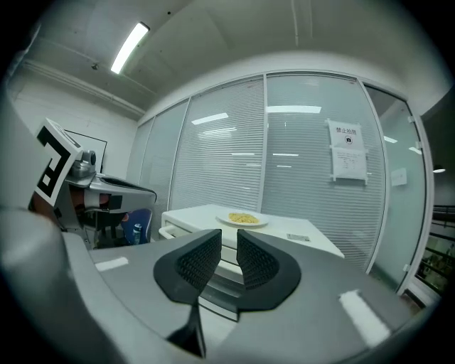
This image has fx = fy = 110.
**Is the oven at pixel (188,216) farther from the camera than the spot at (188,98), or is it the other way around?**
the spot at (188,98)

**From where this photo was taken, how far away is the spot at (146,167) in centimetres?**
about 163.6 cm

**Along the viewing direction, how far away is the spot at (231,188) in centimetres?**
about 89.5 cm

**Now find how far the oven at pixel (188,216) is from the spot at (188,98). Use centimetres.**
about 176.9 cm

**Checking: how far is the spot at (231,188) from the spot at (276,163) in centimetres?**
about 40.9 cm

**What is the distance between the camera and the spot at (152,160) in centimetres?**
about 155.0 cm

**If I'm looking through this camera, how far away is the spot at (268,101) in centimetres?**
about 82.6 cm

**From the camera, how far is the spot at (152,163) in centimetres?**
about 153.2 cm

